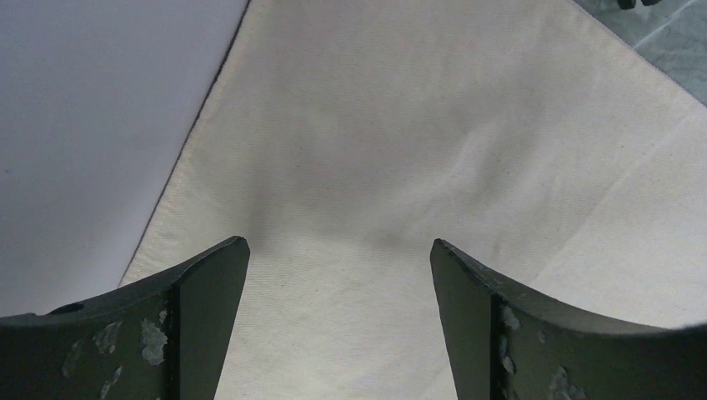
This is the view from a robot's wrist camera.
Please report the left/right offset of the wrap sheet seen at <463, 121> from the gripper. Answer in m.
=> 0.05 to the right
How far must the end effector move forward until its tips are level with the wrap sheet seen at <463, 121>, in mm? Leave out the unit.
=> 47
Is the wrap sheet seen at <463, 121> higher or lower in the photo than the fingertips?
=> higher
